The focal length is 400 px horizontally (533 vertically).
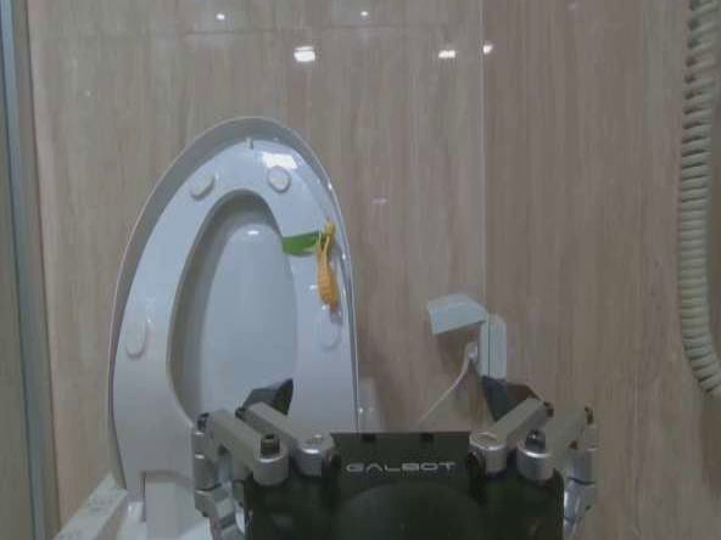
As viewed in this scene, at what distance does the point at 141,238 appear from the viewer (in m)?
0.613

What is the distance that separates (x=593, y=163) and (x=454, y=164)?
0.423m

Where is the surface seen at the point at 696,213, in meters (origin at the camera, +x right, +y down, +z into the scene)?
(0.231, -0.029, 0.264)

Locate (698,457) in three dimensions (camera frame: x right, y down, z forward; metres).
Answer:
(0.268, 0.112, 0.303)

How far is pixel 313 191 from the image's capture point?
23.74 inches

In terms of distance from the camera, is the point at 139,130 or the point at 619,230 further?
the point at 139,130

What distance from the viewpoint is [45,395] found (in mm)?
924

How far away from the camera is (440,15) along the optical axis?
857mm

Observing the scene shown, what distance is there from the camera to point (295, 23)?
0.870 m

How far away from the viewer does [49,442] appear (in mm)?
931

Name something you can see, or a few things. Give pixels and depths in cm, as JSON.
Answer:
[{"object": "lid", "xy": [244, 313], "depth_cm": 63.4}]

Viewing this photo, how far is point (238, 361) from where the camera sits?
63.0 cm

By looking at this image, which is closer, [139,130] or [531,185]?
[531,185]

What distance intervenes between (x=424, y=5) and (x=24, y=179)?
91.7 cm

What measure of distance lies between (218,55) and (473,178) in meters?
0.594

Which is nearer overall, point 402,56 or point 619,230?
point 619,230

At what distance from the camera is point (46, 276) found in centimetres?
92.2

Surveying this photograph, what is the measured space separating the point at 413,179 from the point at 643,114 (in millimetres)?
524
